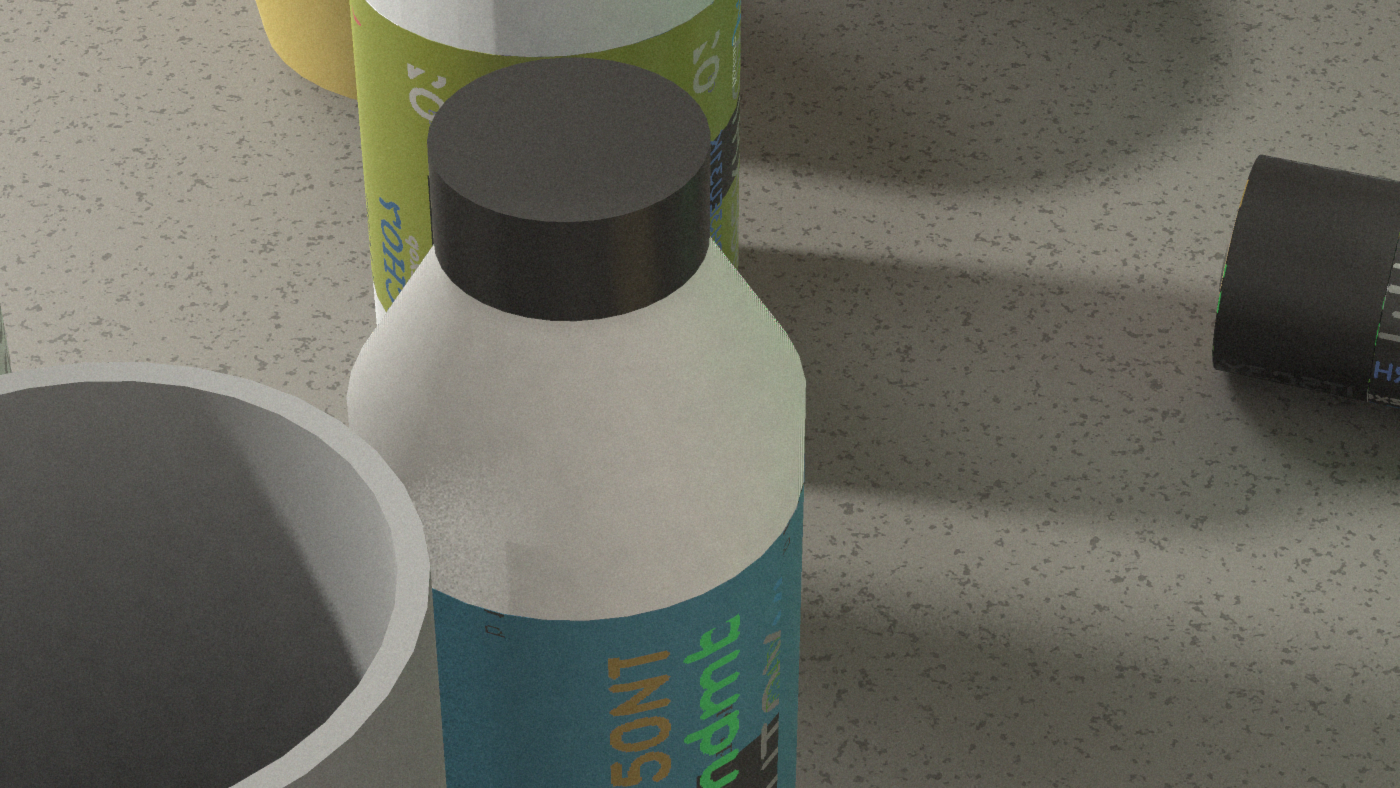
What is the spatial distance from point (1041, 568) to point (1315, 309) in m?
0.06

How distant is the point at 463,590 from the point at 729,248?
0.13m

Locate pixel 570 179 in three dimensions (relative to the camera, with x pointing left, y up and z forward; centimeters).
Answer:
(1.3, 2.2, 33.4)

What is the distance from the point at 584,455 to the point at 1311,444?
16.9cm

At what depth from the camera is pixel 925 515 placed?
0.46 m

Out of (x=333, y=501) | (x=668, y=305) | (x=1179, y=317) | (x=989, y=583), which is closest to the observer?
(x=333, y=501)

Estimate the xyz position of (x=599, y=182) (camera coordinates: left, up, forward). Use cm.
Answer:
(1.0, 2.2, 33.3)

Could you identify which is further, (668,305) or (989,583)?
(989,583)

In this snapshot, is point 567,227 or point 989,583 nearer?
point 567,227

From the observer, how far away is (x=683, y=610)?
0.35 meters

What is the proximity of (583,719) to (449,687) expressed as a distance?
1.6 centimetres

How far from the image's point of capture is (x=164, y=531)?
32.9 cm

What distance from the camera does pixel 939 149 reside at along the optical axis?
1.746 ft

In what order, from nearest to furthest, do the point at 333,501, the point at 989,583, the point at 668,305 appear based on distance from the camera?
the point at 333,501, the point at 668,305, the point at 989,583

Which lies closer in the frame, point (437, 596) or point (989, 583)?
point (437, 596)

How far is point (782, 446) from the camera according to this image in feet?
1.16

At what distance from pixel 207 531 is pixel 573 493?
0.129 ft

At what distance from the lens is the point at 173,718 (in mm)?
347

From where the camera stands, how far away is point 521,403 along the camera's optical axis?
0.34m

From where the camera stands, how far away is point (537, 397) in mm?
339

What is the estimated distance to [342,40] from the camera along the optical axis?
53.3cm

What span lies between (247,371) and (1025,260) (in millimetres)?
124

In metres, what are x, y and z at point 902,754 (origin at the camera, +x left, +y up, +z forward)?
(-0.027, -0.048, 0.427)
